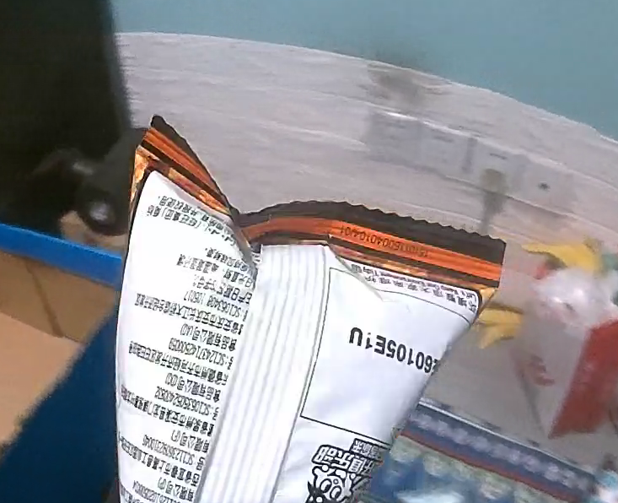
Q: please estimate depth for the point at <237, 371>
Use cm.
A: Its depth is about 7.4 cm.
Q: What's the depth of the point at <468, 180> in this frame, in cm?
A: That's 84.7 cm.
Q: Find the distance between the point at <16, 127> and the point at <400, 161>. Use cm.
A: I'd say 65.3 cm.
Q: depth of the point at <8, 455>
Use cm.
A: It's 19.1 cm away.
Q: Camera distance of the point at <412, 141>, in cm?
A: The point at <412, 141> sits about 85.1 cm away.
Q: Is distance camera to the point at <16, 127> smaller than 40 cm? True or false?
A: False
